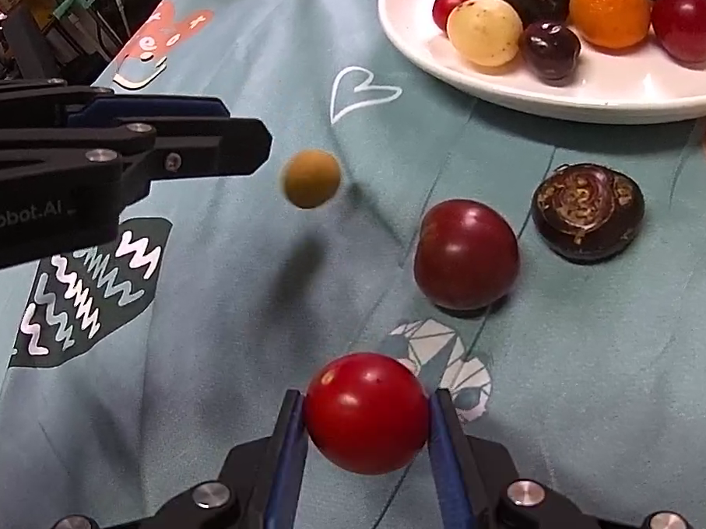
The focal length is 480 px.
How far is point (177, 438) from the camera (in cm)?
19.5
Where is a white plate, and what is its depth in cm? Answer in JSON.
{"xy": [610, 103], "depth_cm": 15.9}
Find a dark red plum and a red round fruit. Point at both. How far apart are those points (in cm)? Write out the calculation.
Dark red plum: pixel (465, 252), depth ≈ 15.9 cm
Red round fruit: pixel (366, 411), depth ≈ 10.6 cm
Difference in the image plane ≈ 5.1 cm
Depth difference = 15.9 − 10.6 = 5.3 cm
Straight-line distance = √(difference in the image plane² + depth difference²) = √(5.1² + 5.3²) = 7.4 cm
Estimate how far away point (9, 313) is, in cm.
30.3
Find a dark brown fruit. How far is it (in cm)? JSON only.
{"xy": [585, 213], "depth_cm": 15.8}
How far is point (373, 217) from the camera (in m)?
0.216
